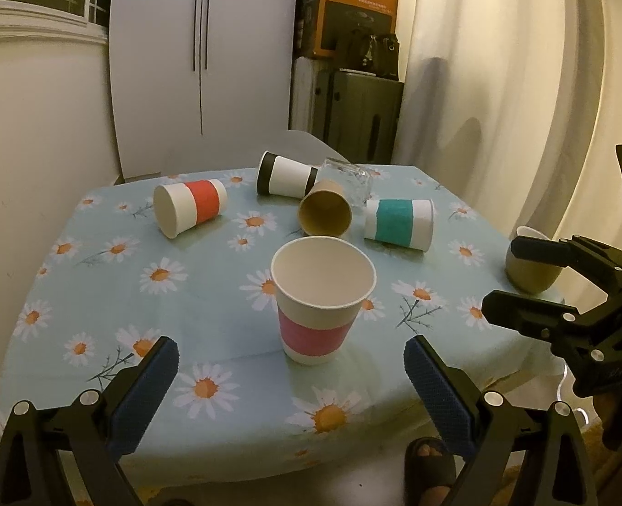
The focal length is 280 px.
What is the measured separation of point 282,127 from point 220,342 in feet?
5.05

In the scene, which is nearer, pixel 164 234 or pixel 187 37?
pixel 164 234

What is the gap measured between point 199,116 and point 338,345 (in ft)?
4.96

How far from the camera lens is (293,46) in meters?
1.26

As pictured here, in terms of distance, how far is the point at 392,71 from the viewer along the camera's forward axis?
1087 millimetres

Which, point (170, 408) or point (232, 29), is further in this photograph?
point (232, 29)

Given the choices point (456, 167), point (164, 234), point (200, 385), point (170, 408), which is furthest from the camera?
point (456, 167)

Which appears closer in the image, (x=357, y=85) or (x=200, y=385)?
(x=200, y=385)

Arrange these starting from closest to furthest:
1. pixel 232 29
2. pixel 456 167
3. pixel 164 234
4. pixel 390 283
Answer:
pixel 390 283 → pixel 164 234 → pixel 456 167 → pixel 232 29

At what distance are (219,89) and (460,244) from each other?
1.42 meters

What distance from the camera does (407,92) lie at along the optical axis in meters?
1.05

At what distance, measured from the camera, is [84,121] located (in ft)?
2.73

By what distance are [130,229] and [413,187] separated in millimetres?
546

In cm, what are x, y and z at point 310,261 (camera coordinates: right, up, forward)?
(0.0, -0.6, 22.2)

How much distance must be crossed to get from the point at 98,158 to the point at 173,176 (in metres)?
0.97

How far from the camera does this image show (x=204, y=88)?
48.91 inches

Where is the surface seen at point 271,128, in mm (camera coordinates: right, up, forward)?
(-219, 723, 1523)

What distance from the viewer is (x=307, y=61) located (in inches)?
47.91

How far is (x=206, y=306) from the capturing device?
271 millimetres

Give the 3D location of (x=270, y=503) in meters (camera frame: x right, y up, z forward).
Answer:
(-0.069, -0.492, 0.391)

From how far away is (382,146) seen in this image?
1.23 metres

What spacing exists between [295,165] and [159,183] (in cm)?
27.1

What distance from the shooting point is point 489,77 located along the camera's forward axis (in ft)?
2.44
